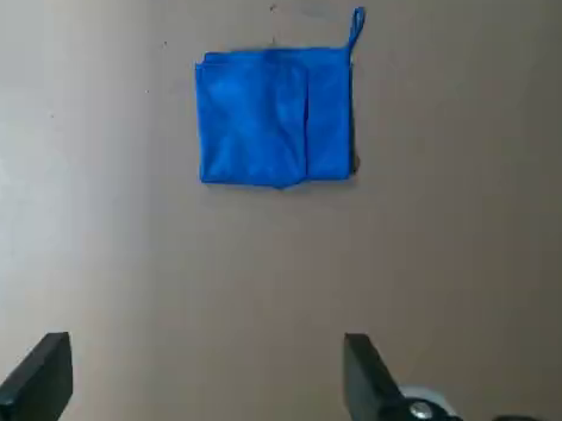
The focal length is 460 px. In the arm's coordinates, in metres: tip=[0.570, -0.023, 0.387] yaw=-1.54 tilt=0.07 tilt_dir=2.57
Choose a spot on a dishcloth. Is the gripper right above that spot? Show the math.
Dishcloth: at (275, 117)
Spot straight below the gripper: (242, 168)
Gap right in the image: about 0.037 m
Gap up in the image: about 0.057 m
Image right, in the arm's axes = (cos(yaw), sin(yaw)) = (cos(-1.54), sin(-1.54)) = (0.031, -1.000)
Image up, in the arm's axes = (-sin(yaw), cos(yaw)) = (1.000, 0.031)
Move = gap right * image right + gap up * image up = 0.037 * (0.031, -1.000) + 0.057 * (1.000, 0.031) = (0.058, -0.035) m
New position = tip + move = (0.570, -0.023) + (0.058, -0.035) = (0.628, -0.058) m
Length of the move = sqrt(0.058^2 + (-0.035)^2) = 0.068 m
Lined up (within 0.02 m)? 0.068 >= 0.02, so no
